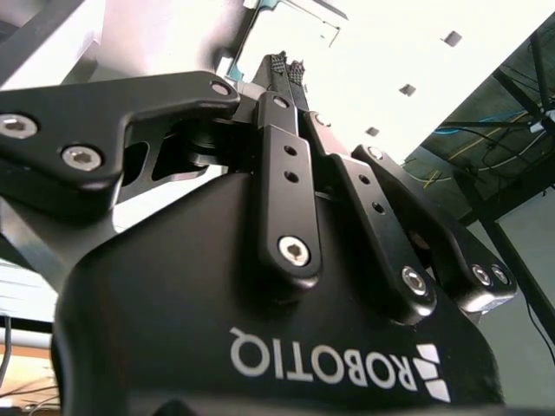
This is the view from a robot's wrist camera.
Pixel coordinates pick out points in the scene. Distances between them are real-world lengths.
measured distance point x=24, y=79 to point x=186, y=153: 7.6 cm.
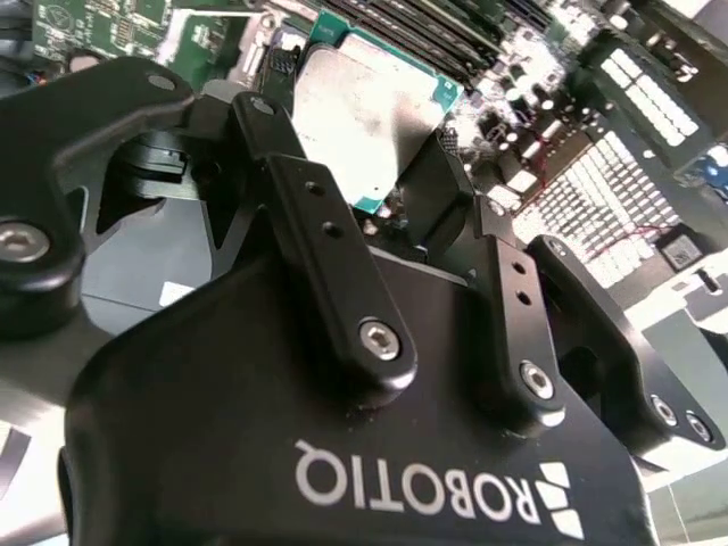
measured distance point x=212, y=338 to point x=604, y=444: 7.5 cm.
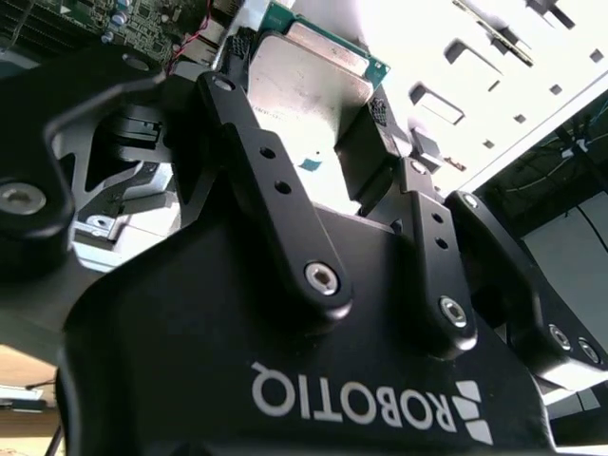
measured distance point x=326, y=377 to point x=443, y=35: 34.3 cm.
